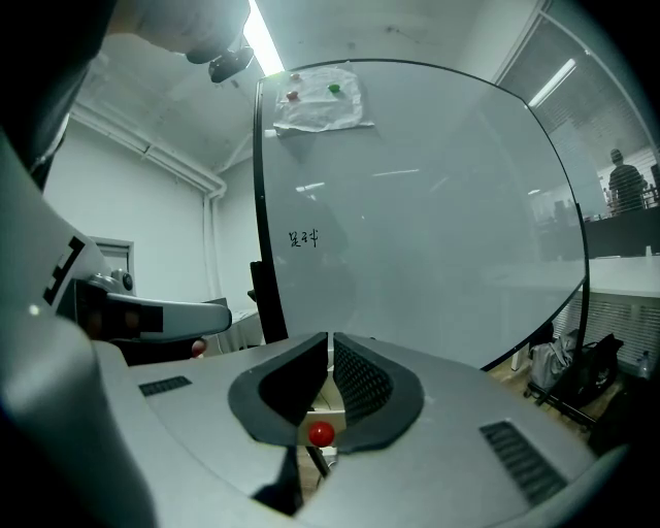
**Question:** Camera-to-board seen at [414, 206] range? Give it in cm. Just the number.
**Answer:** 23.9

**Question:** Is pixel [240, 244] nearer to the camera than pixel [429, 267], or the other way round?
**Answer:** pixel [429, 267]

**Question:** How far does pixel [405, 180] lie from the point of view of this shot? Give it in cm. Just the number.
**Answer:** 24.1

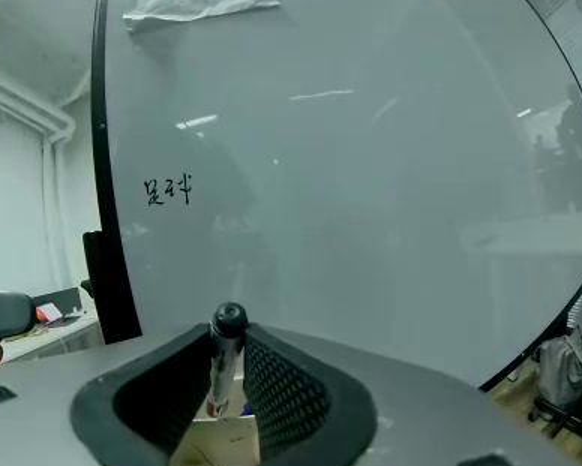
**Question:** Camera-to-marker seen at [228, 358] range? Give it in cm. Just the number.
**Answer:** 10.1

**Question:** Is pixel [80, 54] nearer to the camera than pixel [296, 234], or the other way round?
**Answer:** pixel [296, 234]

**Question:** How far does pixel [389, 53] lie from the point of view of this shot? Give it in cm. Just the number.
**Answer:** 23.6

